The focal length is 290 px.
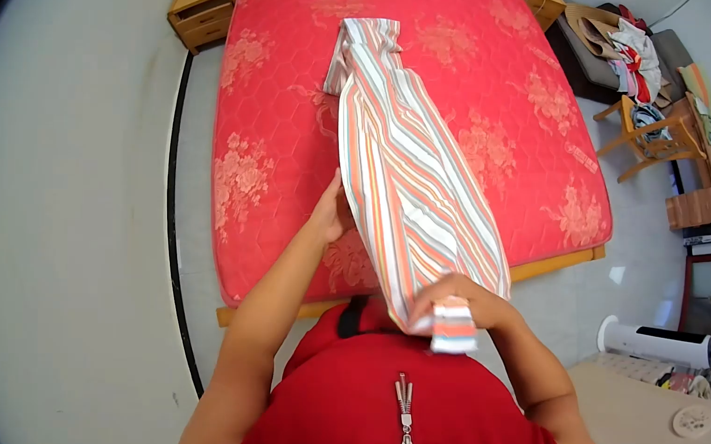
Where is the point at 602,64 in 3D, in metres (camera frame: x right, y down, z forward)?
(1.781, -1.211, 1.268)

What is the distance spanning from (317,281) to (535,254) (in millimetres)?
846

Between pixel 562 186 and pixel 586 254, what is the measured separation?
0.35 meters

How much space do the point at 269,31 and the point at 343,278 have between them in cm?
116.8

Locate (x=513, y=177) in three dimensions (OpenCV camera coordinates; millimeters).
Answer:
(632, -184, 1026)

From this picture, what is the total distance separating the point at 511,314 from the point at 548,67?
4.858 ft

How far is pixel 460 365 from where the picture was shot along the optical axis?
28.3 cm

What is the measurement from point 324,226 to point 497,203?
786 millimetres

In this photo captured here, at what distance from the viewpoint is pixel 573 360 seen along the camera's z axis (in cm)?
140.3

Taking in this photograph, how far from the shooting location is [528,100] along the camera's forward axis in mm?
1074

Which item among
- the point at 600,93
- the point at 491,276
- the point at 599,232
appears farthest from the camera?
the point at 600,93

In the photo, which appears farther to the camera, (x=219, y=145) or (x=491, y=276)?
(x=219, y=145)

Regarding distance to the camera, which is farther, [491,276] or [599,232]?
[599,232]

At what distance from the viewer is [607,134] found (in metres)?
1.41

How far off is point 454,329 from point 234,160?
0.99 meters

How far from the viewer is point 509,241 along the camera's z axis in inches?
38.88

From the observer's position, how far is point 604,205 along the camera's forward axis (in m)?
0.99

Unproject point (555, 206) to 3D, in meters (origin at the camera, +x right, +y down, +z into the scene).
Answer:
(0.841, -0.073, 0.997)

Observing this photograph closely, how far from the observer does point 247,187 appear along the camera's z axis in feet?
3.23

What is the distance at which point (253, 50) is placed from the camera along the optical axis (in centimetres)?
106.9

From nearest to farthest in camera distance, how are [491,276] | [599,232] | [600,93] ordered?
1. [491,276]
2. [599,232]
3. [600,93]

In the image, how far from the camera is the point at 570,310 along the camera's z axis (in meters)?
1.46

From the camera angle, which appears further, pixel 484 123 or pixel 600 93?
pixel 600 93
